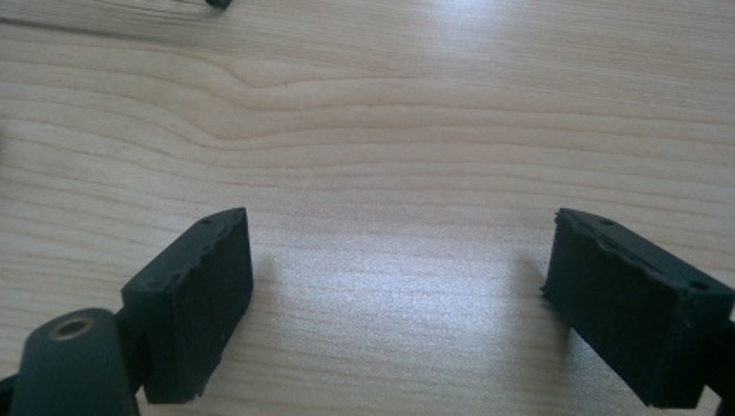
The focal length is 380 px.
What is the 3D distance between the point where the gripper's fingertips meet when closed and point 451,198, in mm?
20

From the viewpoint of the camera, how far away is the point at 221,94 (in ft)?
0.451

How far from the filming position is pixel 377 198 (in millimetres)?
117

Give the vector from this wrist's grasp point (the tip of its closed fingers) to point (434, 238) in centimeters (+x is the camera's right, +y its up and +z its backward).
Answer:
(1.1, -0.2, 0.2)

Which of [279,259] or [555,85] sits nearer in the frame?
[279,259]

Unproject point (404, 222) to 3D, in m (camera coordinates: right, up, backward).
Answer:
(0.011, -0.005, -0.113)

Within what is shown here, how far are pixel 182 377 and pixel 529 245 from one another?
93 mm

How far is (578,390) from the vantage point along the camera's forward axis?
0.300ft

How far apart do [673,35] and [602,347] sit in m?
0.148

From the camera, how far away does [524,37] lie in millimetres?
152

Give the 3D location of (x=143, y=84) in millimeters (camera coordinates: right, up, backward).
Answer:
(-84, 46, -140)

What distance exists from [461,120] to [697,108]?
0.085m

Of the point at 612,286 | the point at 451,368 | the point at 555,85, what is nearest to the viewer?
the point at 612,286

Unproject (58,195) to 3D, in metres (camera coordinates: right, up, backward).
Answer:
(-0.097, 0.004, -0.117)

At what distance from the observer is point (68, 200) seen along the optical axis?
4.57 inches

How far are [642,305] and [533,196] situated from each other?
58 millimetres

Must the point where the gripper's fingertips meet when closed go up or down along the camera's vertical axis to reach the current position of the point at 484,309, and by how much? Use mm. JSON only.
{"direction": "down", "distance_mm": 21}

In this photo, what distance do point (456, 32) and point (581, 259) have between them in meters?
0.112

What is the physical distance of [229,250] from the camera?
0.077 metres

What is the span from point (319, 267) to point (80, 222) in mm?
74

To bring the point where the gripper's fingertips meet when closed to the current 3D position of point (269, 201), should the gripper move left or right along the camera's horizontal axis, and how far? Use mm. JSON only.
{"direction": "left", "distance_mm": 39}

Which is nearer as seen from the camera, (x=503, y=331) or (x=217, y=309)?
(x=217, y=309)

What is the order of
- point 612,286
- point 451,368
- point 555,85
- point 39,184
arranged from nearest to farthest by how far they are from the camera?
1. point 612,286
2. point 451,368
3. point 39,184
4. point 555,85

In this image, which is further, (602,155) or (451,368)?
(602,155)

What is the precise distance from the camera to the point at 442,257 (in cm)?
10.8

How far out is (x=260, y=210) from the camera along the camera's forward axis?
115 mm

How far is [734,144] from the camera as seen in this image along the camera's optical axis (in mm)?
127
